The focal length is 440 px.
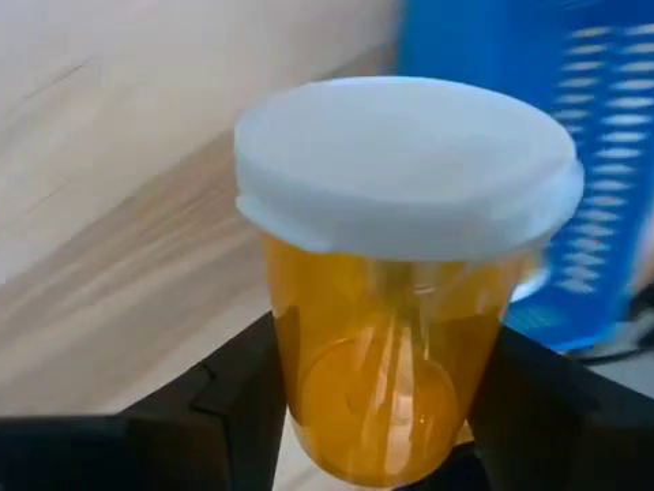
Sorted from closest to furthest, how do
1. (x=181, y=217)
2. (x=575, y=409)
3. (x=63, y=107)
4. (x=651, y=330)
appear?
(x=575, y=409)
(x=63, y=107)
(x=181, y=217)
(x=651, y=330)

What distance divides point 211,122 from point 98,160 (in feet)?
0.13

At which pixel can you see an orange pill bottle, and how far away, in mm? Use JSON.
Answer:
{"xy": [390, 358], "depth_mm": 70}

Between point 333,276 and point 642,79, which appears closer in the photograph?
point 333,276

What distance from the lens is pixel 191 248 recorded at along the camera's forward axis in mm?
169

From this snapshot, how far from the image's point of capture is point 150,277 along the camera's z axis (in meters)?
0.16

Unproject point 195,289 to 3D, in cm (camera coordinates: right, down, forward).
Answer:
(-5.2, 1.7, 17.4)

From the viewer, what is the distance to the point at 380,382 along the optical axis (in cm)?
7.2

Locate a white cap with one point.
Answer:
(408,164)

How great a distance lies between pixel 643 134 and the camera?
185 millimetres

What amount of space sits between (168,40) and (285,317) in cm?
11.3

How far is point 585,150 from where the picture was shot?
199mm

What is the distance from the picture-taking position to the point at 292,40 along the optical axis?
0.16 m

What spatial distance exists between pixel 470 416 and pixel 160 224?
0.12 metres

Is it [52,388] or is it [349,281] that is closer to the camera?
[349,281]

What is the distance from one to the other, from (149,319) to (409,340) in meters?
0.13

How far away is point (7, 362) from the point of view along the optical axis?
0.492 ft

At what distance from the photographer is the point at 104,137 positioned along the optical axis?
0.471 feet

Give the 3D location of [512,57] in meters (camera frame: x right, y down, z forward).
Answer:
(0.086, -0.087, 0.202)
